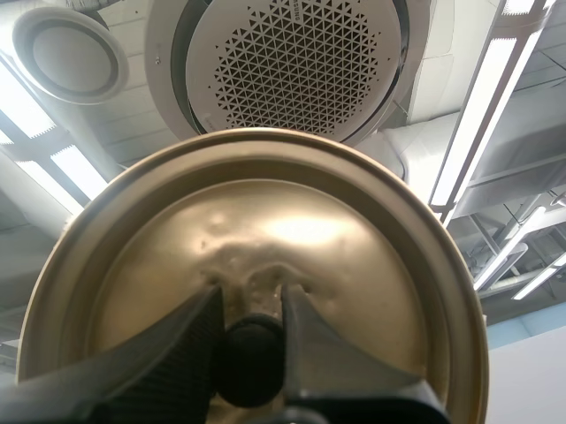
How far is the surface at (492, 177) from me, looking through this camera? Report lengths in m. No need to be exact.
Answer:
1.87 m
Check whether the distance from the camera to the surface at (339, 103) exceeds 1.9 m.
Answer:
no
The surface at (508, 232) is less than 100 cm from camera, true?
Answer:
no
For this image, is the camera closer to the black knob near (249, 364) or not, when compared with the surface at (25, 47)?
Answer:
yes
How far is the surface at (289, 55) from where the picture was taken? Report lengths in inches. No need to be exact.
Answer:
40 in
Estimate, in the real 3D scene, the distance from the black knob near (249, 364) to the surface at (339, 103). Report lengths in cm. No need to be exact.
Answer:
119 cm
